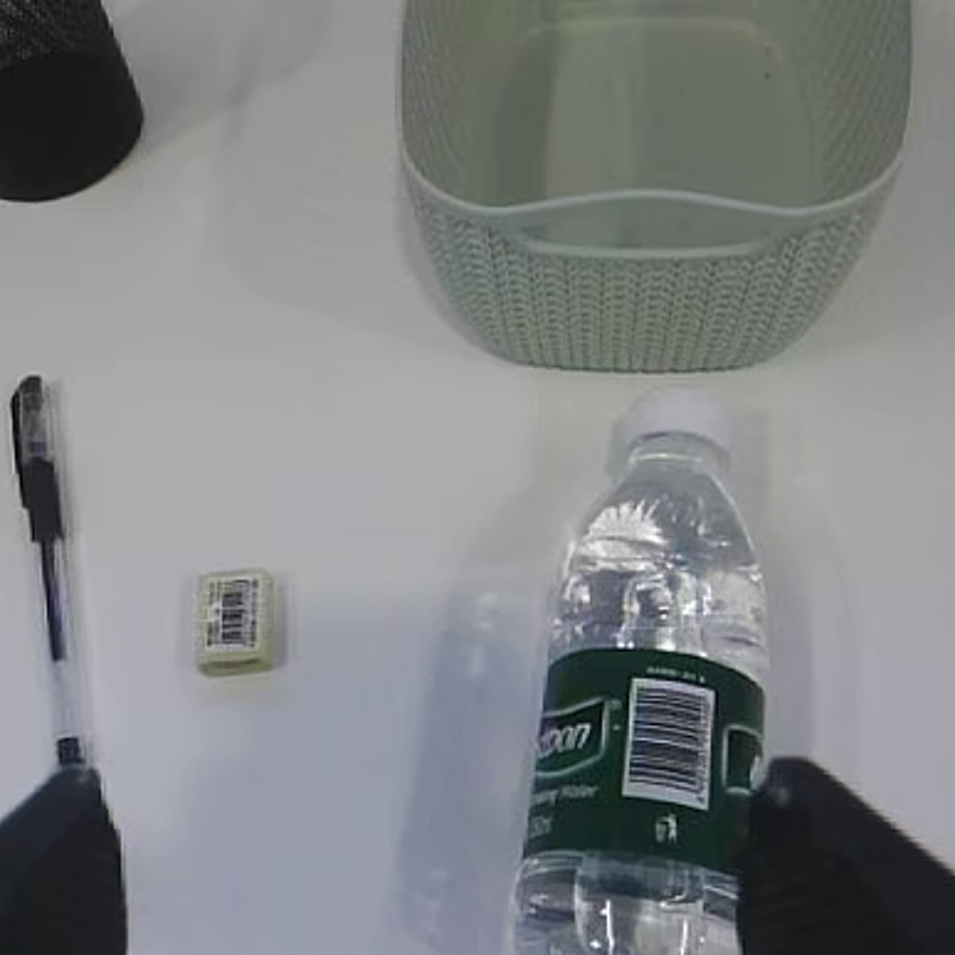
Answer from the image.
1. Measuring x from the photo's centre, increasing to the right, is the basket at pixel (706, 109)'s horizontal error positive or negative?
positive
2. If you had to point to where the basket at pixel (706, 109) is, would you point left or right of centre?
right
